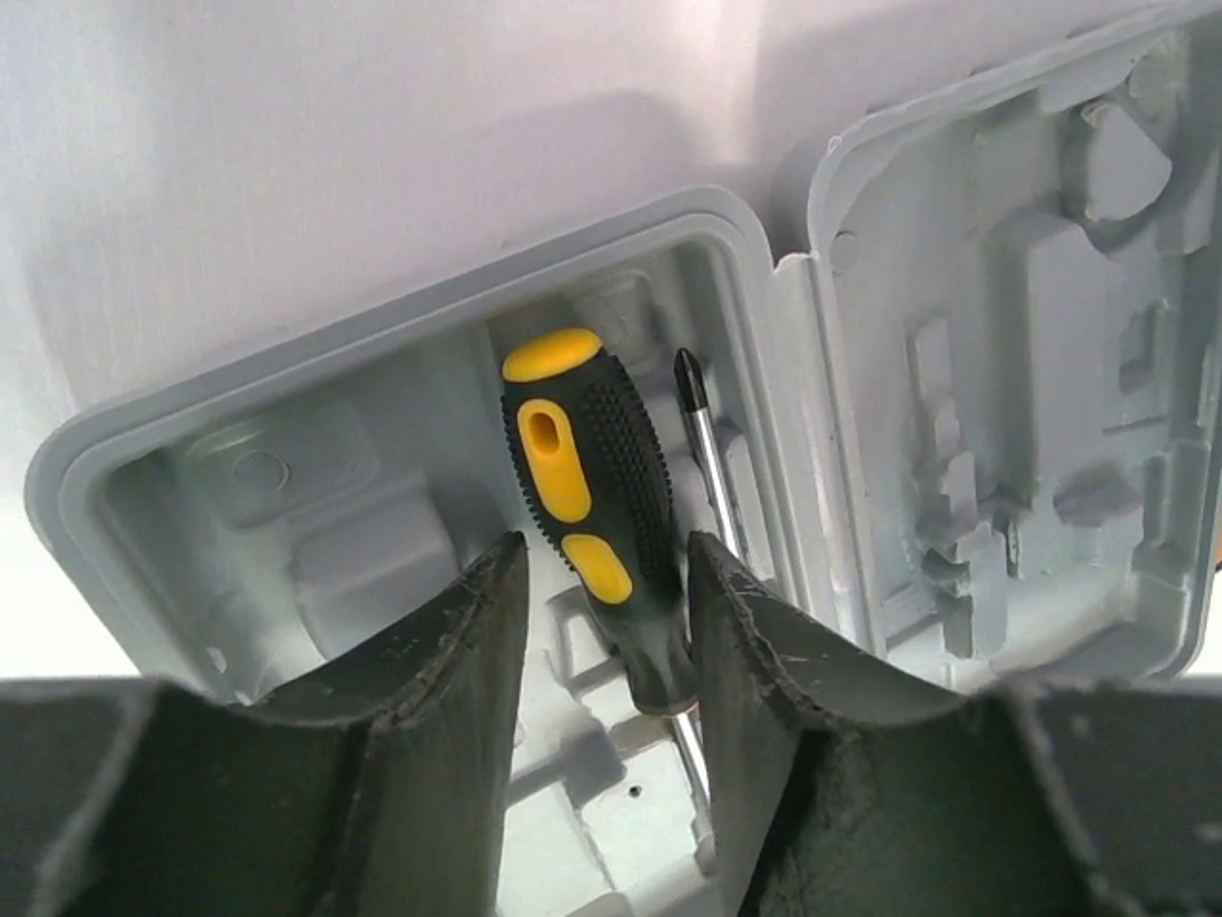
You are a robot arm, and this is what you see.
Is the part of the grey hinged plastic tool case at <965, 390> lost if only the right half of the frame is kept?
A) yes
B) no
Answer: B
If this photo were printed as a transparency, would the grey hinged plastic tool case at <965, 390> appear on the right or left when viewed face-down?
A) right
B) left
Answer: B
